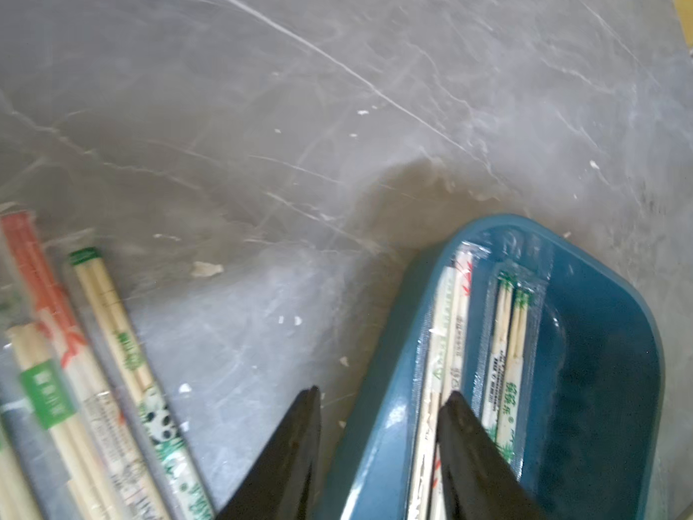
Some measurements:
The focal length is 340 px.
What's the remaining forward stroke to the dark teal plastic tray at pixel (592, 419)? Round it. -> 7 cm.
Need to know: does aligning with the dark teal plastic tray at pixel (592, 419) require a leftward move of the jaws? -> Nope.
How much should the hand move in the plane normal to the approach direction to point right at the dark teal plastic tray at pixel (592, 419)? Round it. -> 14 cm to the right; 11 cm down.
